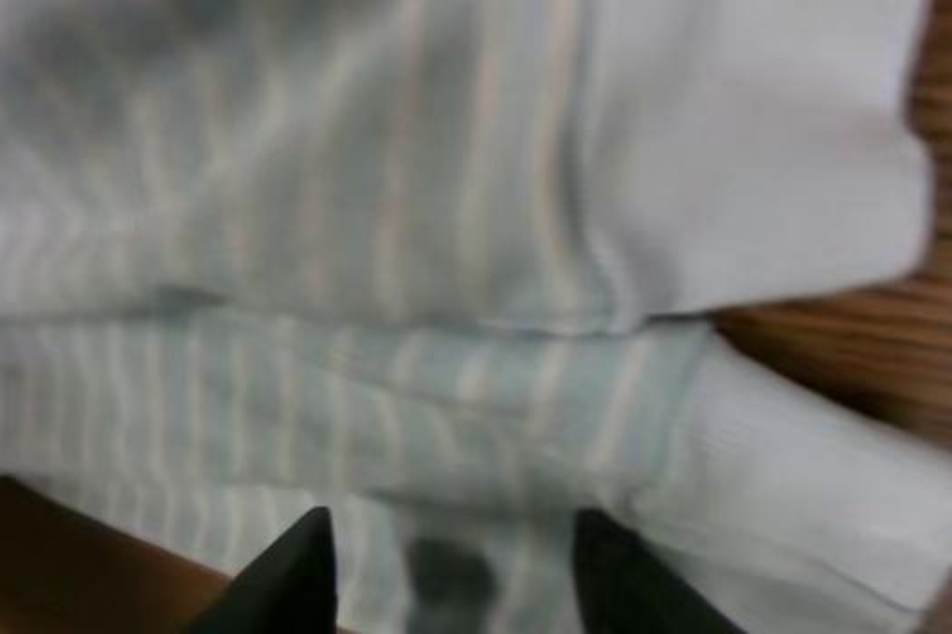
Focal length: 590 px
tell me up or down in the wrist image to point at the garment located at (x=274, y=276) up
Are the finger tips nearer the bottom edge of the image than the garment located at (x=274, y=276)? yes
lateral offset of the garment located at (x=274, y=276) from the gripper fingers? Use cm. left: 3.4
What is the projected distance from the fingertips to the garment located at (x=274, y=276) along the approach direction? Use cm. 2.2
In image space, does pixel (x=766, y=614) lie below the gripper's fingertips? yes
